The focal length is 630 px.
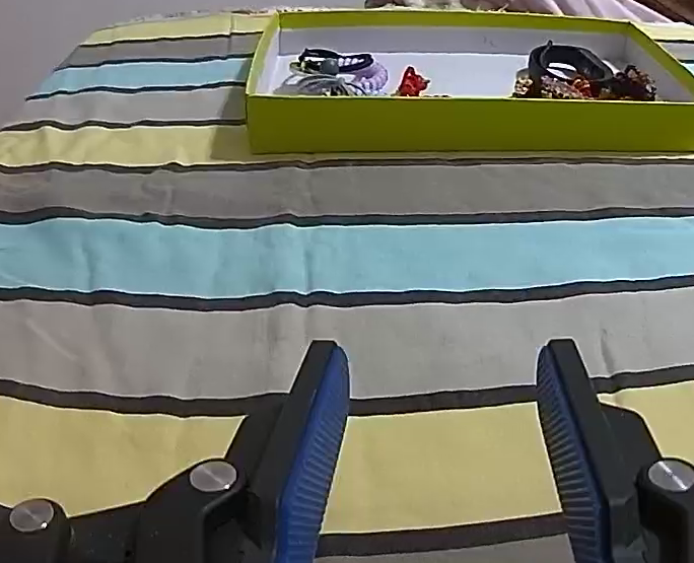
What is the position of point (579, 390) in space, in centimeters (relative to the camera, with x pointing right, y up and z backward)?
(3.9, -1.9, -10.0)

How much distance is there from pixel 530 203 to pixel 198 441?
0.194m

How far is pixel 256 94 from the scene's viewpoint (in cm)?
35.0

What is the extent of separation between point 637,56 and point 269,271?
0.343m

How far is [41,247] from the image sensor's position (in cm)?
27.5

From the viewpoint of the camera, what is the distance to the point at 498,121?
12.62 inches

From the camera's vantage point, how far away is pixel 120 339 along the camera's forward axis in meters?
0.235

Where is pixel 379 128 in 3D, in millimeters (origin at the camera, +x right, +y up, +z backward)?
(17, 81, -324)

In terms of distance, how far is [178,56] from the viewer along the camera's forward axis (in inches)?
17.69

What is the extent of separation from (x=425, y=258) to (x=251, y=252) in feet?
0.251

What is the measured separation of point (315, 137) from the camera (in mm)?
329

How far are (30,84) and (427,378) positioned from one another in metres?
1.287

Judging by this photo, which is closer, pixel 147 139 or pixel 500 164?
pixel 500 164

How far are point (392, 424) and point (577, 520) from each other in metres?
0.123

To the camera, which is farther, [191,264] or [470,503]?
[191,264]

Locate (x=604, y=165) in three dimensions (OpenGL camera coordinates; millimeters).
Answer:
(144, 63, -324)

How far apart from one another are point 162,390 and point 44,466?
0.174 feet

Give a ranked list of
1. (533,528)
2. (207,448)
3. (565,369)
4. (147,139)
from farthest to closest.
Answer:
1. (147,139)
2. (207,448)
3. (533,528)
4. (565,369)

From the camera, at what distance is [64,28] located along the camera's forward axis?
115.7 cm

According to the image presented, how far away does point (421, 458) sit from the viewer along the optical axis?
0.196m

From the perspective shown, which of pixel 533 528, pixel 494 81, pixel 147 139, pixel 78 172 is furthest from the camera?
pixel 494 81

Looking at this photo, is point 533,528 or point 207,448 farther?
point 207,448

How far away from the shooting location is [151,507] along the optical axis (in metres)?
0.078
